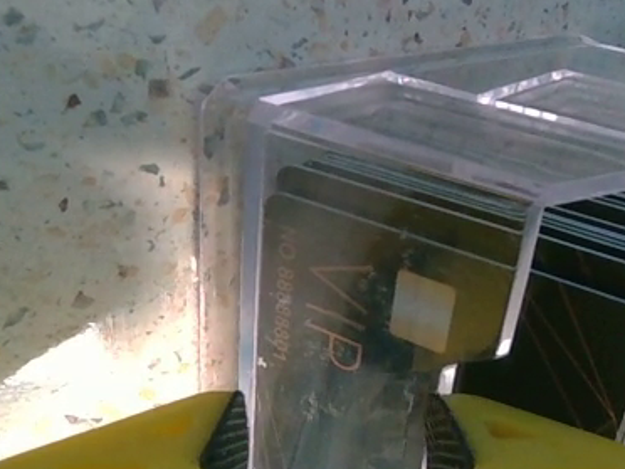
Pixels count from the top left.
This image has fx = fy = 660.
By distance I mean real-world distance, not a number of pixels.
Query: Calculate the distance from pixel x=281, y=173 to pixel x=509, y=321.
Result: 3.5 cm
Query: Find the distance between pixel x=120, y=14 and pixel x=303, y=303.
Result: 4.6 cm
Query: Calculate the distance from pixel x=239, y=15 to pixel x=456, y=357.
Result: 5.5 cm
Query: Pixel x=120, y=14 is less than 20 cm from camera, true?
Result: yep
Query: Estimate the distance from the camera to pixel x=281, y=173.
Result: 8.8 cm
